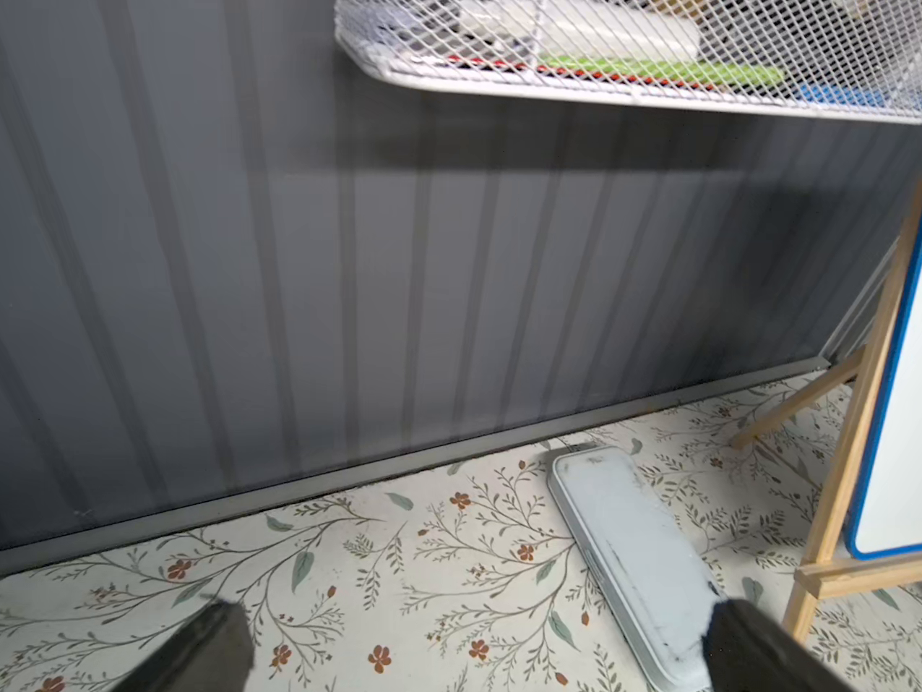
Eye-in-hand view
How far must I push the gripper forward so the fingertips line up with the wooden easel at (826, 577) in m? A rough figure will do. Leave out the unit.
0.18

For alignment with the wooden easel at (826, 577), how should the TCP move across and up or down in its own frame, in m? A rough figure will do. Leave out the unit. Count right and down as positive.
+0.26, +0.21

